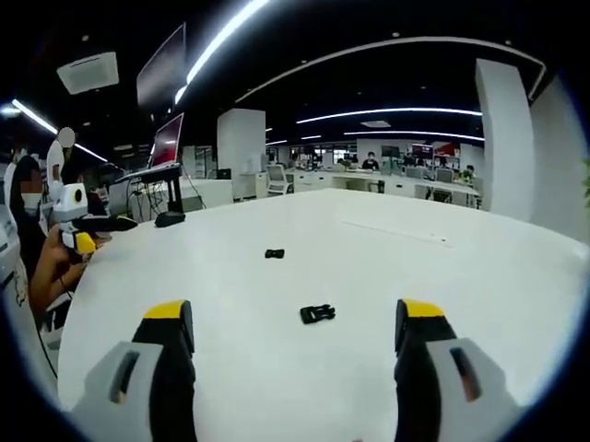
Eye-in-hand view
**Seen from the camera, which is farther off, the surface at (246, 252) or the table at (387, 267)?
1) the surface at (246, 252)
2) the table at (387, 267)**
1)

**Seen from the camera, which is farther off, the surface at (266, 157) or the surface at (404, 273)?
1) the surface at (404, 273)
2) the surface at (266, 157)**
2)

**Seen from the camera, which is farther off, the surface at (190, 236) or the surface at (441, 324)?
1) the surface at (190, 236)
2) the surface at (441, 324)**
1)

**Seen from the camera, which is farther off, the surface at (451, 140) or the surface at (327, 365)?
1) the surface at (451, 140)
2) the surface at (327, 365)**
1)

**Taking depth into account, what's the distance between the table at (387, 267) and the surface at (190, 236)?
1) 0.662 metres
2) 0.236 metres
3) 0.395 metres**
3)

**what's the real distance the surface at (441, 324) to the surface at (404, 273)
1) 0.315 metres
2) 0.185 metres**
2)

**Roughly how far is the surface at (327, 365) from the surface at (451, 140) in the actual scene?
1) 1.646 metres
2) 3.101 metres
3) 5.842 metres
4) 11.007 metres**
3)

